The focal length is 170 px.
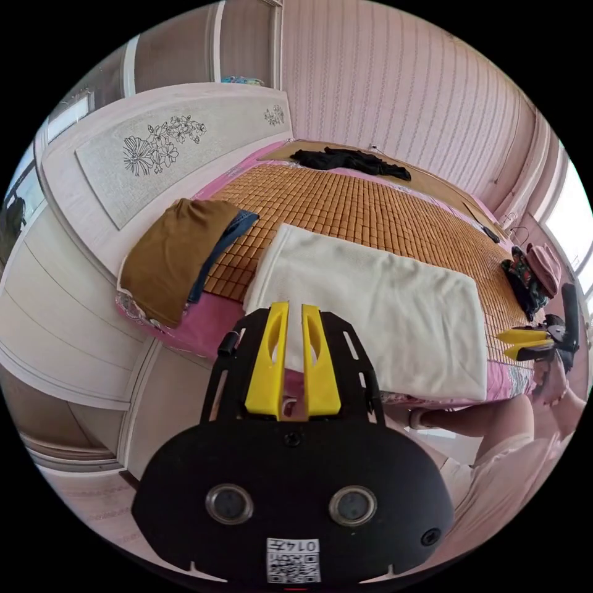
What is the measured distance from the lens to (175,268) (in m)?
0.30

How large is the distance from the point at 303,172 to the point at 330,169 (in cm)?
16.4

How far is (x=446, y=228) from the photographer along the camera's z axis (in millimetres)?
555

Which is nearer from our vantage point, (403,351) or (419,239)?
(403,351)

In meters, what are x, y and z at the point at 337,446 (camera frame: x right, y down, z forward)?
(0.013, 0.046, 0.043)

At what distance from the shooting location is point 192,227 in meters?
0.32

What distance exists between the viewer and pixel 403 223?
0.52 meters

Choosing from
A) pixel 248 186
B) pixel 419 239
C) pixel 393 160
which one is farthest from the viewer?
pixel 393 160

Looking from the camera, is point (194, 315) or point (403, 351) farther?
point (194, 315)

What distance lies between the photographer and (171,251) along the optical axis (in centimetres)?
29.9

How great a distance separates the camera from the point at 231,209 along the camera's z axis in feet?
1.13

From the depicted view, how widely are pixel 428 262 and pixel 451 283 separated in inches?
5.15

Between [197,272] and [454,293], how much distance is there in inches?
22.58

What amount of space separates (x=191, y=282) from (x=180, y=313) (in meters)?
0.07

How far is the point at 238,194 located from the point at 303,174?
13.69 inches

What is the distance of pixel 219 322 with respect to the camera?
1.065ft

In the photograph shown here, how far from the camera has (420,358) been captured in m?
0.25

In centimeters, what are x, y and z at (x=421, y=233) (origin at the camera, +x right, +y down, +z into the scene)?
(44.2, -24.6, 50.1)

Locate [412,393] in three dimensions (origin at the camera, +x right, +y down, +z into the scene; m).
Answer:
(0.191, 0.151, 0.228)

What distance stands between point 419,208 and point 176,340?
1029 millimetres

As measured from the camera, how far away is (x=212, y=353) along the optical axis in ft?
1.03

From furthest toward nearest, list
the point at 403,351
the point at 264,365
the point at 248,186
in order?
the point at 248,186
the point at 403,351
the point at 264,365

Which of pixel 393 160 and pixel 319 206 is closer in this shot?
pixel 319 206
